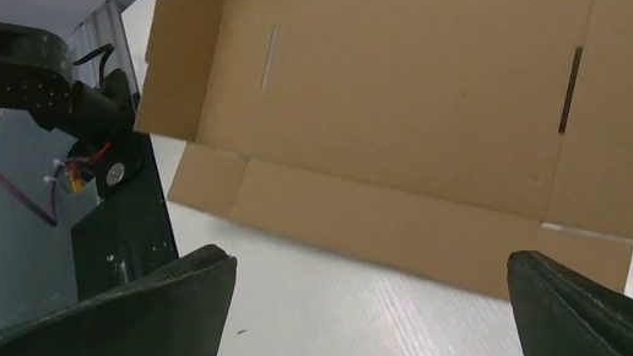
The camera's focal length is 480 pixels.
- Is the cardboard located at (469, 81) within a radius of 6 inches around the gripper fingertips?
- no
